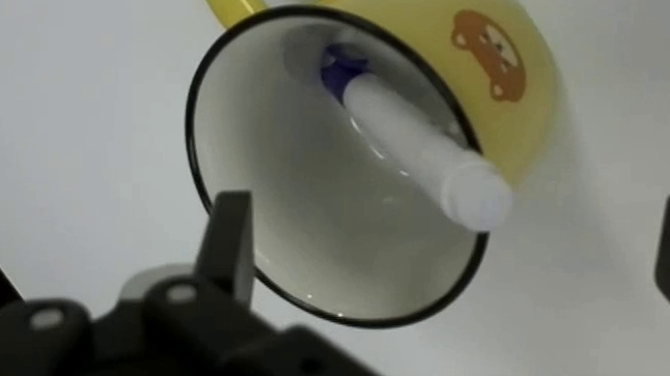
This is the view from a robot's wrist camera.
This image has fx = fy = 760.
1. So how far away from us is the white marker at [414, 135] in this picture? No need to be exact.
The camera is 19 cm from the white marker at [414, 135].
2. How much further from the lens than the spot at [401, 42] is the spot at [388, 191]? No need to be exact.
9 cm farther.
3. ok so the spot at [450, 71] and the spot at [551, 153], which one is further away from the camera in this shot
The more distant is the spot at [551, 153].
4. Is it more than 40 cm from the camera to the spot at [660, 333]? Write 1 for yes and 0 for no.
0
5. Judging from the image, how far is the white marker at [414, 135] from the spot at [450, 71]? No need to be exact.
It comes to 2 cm.
